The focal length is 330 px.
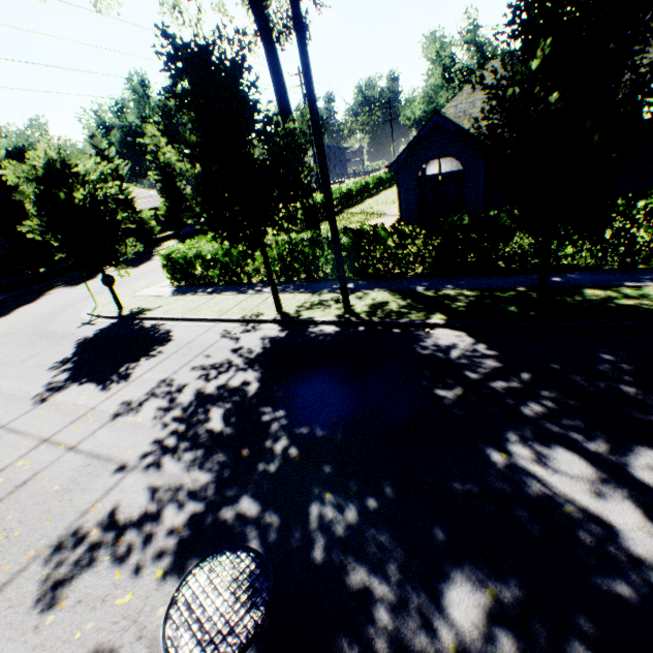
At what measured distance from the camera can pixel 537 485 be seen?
3.99m

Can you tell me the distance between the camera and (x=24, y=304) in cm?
1921

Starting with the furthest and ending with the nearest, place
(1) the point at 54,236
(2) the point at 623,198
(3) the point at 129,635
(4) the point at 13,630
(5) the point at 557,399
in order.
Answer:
(1) the point at 54,236, (2) the point at 623,198, (5) the point at 557,399, (4) the point at 13,630, (3) the point at 129,635

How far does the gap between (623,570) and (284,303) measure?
31.2 ft

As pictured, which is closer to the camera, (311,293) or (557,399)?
(557,399)

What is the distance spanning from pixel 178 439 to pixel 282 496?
2.56 metres

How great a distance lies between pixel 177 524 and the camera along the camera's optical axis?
4424mm

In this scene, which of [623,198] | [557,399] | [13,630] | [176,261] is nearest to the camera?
[13,630]

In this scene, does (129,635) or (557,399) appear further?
(557,399)

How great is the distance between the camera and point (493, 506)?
385cm

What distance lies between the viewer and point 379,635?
3008 millimetres

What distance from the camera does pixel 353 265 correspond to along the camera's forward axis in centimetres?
1266

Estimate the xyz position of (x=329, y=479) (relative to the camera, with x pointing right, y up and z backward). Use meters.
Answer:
(0.04, -2.13, -4.61)

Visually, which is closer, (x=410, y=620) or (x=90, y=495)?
(x=410, y=620)

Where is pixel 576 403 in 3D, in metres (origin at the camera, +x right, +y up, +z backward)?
(3.81, -1.17, -5.03)

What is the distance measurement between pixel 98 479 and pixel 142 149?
85.3m

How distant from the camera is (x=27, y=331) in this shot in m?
14.1

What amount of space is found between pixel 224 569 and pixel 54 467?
14.0 feet

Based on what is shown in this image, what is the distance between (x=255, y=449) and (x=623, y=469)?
494cm

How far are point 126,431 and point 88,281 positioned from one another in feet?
67.0

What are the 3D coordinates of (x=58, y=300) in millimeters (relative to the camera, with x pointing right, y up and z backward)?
(-14952, 1476, -18521)

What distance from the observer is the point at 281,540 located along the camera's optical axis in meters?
3.96

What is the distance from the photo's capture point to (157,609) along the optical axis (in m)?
3.55
